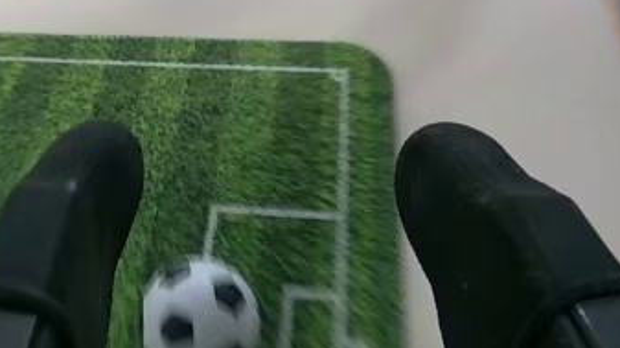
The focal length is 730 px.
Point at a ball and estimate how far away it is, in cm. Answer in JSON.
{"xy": [203, 326], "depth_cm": 13.7}
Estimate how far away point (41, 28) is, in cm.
23.7
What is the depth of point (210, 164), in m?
0.18
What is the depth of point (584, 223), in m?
0.07
